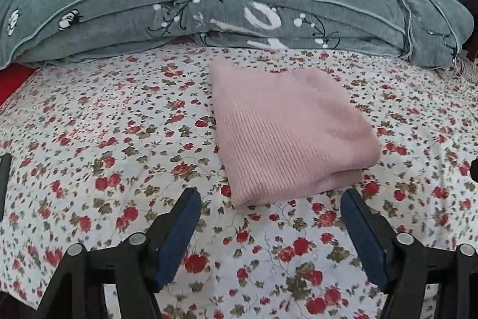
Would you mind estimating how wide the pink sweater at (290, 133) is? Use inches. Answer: 8
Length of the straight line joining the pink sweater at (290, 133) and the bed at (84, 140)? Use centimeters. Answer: 33
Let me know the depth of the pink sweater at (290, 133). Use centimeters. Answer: 27
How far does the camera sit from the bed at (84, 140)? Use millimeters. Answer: 295
